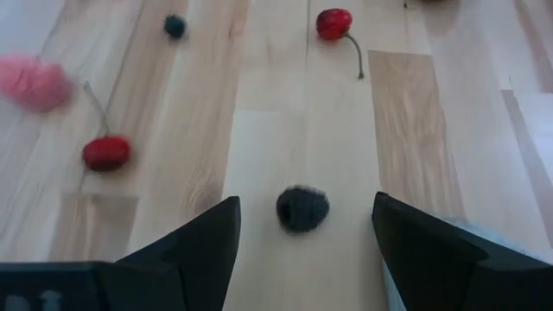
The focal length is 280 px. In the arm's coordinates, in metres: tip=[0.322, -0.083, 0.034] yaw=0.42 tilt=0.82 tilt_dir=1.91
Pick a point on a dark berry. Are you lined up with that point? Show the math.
Dark berry: pixel (302, 207)
Spot straight below the gripper: (295, 225)
Gap right in the picture ≈ 0.003 m
Gap up in the picture ≈ 0.007 m
Picture right, in the arm's axes = (cos(yaw), sin(yaw)) = (cos(0.42), sin(0.42)) = (0.913, 0.408)
Picture up, in the arm's axes = (-sin(yaw), cos(yaw)) = (-0.408, 0.913)
Move = gap right × picture right + gap up × picture up = 0.003 × (0.913, 0.408) + 0.007 × (-0.408, 0.913) = (0.000, 0.008) m
Goal = tip + move = (0.322, -0.083) + (0.000, 0.008) = (0.322, -0.075) m
Length of the move = √(0.000² + 0.008²) = 0.008 m
Lined up (within 0.02 m)? 0.008 < 0.02, so yes
